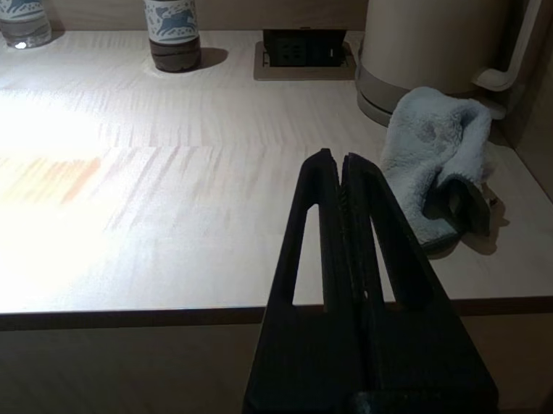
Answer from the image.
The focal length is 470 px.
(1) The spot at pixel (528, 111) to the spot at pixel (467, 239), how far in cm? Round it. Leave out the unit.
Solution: 16
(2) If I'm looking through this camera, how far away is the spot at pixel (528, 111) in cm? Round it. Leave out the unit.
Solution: 45
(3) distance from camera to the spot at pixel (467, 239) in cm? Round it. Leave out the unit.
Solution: 40
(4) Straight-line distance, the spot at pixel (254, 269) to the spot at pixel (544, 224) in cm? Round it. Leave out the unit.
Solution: 26
